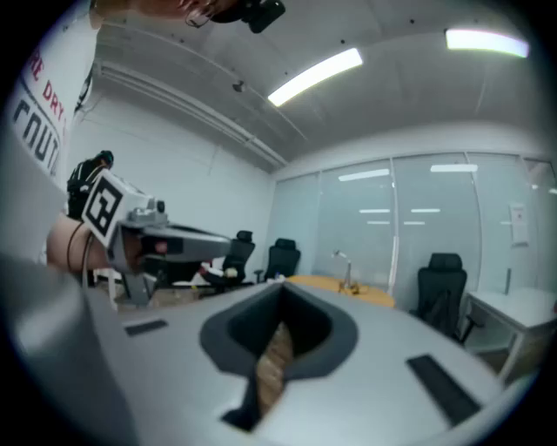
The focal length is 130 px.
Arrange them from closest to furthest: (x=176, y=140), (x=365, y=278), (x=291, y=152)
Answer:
(x=365, y=278)
(x=176, y=140)
(x=291, y=152)

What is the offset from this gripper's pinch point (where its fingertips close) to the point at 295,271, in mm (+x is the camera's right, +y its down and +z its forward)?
(239, 788, 1948)

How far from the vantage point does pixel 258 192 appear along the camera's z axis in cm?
278.6

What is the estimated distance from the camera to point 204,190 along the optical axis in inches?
79.69

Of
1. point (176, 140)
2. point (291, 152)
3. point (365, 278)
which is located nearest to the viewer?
point (365, 278)

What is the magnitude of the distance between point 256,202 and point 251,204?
11.7 centimetres

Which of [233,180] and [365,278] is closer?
[365,278]

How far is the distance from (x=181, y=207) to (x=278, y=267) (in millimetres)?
1793

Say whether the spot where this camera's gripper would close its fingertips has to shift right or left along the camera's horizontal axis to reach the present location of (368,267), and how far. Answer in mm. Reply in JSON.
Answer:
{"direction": "right", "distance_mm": 1045}

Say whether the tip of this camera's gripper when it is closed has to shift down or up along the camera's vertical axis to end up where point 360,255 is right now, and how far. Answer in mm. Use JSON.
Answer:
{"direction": "down", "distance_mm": 385}

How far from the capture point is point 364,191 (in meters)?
1.567

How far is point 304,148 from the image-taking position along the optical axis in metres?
2.518

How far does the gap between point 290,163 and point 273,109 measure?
119.0 cm

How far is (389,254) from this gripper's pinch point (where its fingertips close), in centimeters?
169.0

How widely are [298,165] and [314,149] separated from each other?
44.6 cm

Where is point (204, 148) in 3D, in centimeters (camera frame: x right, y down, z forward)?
(-139.7, -129.5, 199.9)

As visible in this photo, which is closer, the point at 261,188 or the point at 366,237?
the point at 366,237

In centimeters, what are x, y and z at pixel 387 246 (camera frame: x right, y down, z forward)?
(121.8, 30.8, 124.3)

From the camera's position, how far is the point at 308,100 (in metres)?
1.693

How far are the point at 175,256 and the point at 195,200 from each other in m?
2.237

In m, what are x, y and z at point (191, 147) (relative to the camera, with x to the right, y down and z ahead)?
(-1.554, -1.259, 1.847)

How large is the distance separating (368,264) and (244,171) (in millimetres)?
2682

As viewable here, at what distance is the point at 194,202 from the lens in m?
1.904

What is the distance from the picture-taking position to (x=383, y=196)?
1.381 metres

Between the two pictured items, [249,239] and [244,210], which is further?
[244,210]

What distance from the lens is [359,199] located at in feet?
5.242

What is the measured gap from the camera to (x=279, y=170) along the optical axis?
2886 mm
